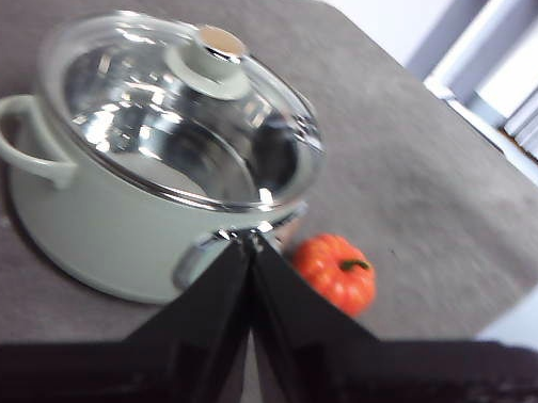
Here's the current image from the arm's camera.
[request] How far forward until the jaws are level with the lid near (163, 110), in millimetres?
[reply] 356 millimetres
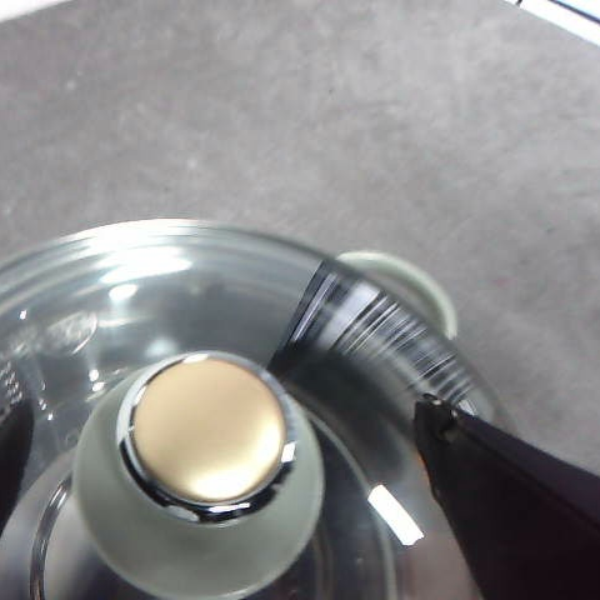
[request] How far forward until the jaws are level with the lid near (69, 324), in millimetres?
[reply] 112 millimetres
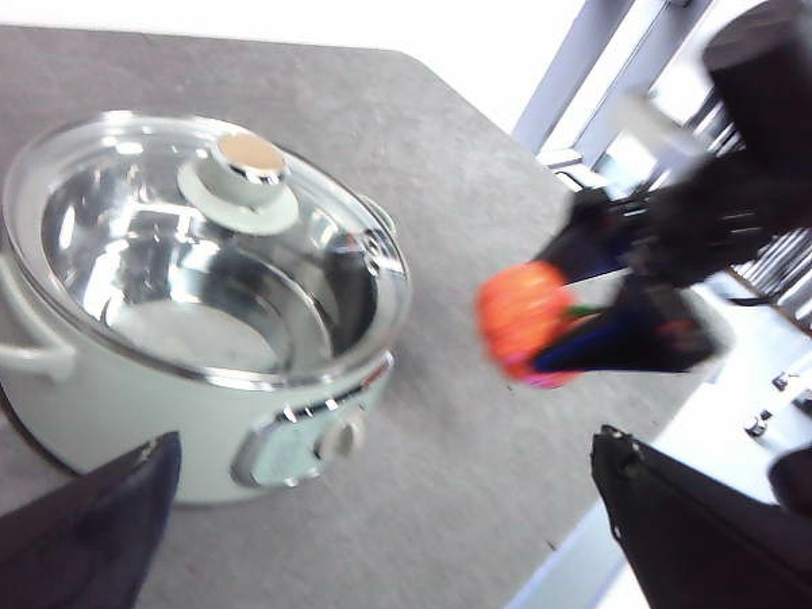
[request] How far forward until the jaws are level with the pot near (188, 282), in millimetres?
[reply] 354 millimetres
